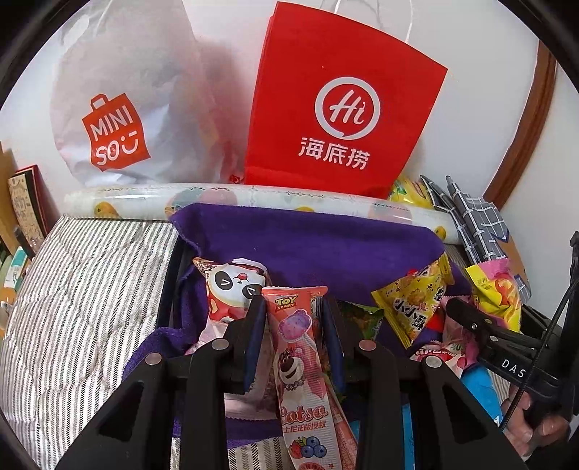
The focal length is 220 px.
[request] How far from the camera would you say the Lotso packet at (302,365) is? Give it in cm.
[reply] around 9.6 cm
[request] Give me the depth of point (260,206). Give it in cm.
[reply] around 23.6 cm
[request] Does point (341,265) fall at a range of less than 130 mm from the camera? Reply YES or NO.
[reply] NO
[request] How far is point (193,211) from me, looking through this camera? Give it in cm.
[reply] around 20.8 cm
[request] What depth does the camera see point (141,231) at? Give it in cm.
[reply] around 22.0 cm
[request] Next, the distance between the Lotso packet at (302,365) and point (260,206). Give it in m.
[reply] around 0.177 m
